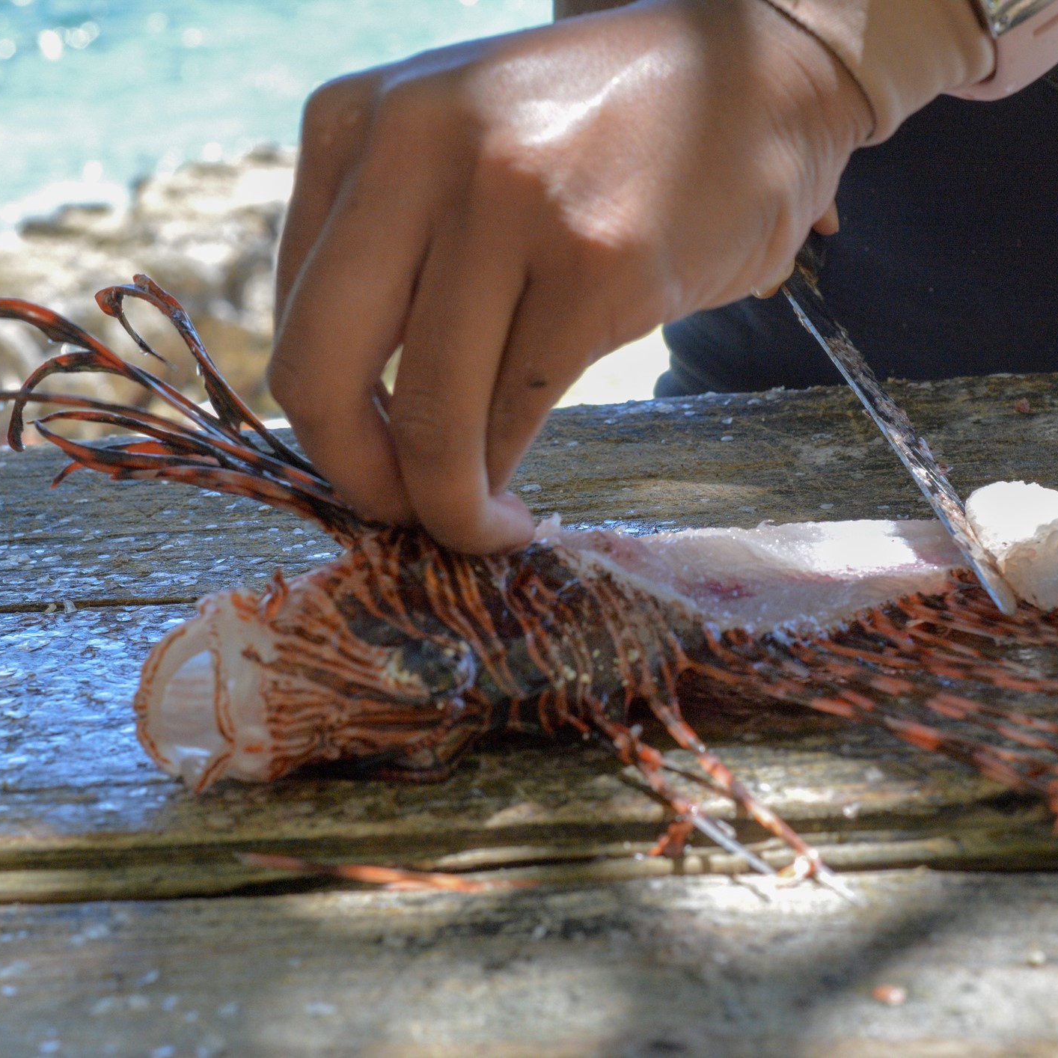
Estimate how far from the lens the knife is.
321 mm
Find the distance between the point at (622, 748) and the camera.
255 mm
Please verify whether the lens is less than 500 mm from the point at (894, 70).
Yes
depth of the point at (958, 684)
267 mm
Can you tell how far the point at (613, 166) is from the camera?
241 mm
